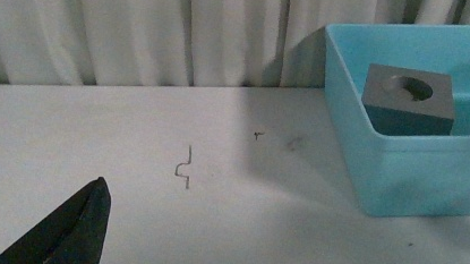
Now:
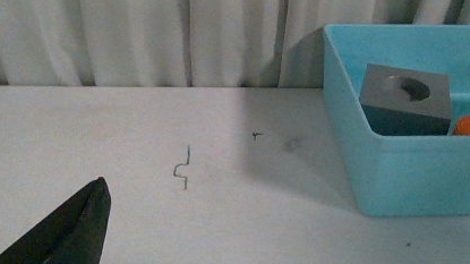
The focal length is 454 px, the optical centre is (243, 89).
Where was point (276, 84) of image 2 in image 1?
[278, 84]
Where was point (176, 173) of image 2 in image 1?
[177, 173]
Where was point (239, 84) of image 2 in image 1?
[241, 83]
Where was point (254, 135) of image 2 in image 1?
[255, 134]
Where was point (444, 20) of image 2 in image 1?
[446, 21]
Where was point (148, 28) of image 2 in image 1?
[150, 28]
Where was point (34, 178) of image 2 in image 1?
[35, 177]
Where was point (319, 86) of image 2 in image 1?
[321, 86]
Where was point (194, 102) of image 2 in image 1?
[195, 102]
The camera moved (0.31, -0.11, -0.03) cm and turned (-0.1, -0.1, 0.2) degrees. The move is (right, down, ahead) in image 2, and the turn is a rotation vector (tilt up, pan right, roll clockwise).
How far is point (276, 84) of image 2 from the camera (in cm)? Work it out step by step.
In image 1: (278, 84)
Lens distortion: small
Corrected for the turn = (278, 84) rotated by (0.1, 0.1, -0.2) degrees = (279, 83)
Parallax in x = 279 - 276 = 3 px, too small to triangulate
Depth by eye ~ 63.5 cm
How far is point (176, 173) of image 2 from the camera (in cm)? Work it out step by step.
In image 1: (177, 173)
Lens distortion: small
Corrected for the turn = (177, 173) rotated by (0.1, 0.1, -0.2) degrees = (178, 172)
Parallax in x = 178 - 176 = 2 px, too small to triangulate
Depth by eye ~ 48.6 cm
